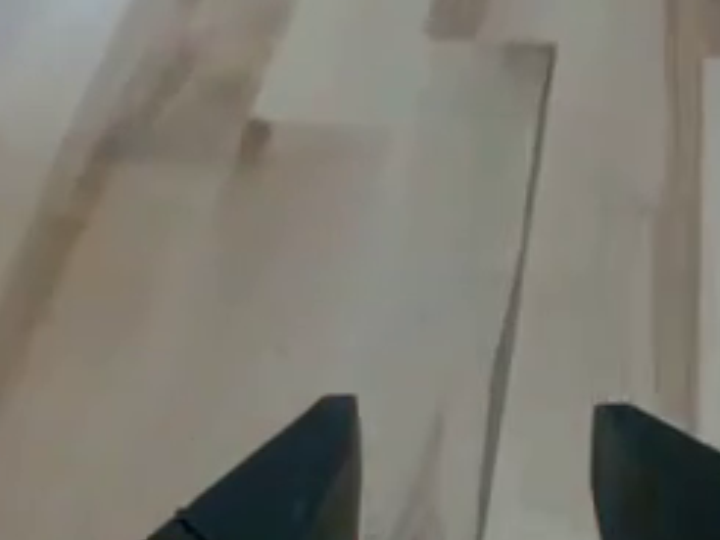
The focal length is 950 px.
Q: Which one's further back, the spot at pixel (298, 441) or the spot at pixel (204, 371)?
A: spot at pixel (204, 371)
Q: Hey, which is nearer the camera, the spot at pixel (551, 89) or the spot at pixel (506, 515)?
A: spot at pixel (506, 515)
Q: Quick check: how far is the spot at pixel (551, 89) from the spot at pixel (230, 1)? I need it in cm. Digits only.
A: 11.5
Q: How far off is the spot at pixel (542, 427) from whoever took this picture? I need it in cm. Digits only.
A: 21.3
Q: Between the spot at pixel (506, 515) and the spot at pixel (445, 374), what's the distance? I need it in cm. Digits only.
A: 3.8
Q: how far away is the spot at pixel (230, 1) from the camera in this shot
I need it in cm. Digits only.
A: 32.5
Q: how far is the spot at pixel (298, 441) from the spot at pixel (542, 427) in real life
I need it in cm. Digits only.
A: 13.1
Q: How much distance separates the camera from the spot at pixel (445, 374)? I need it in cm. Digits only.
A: 22.5
